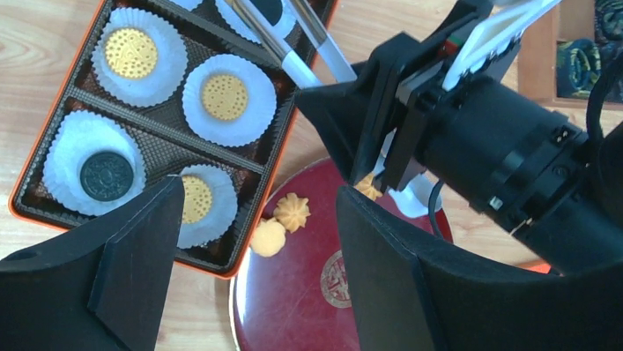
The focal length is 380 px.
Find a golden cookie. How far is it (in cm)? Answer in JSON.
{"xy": [132, 56], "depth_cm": 35.6}
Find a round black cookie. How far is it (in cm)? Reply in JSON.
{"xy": [106, 174], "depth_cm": 34.7}
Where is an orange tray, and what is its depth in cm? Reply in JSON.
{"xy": [174, 150], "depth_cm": 37.3}
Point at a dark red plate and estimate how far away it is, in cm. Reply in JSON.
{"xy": [290, 302], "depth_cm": 42.4}
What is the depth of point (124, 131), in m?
0.349
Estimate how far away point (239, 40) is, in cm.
36.7
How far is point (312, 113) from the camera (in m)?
0.261
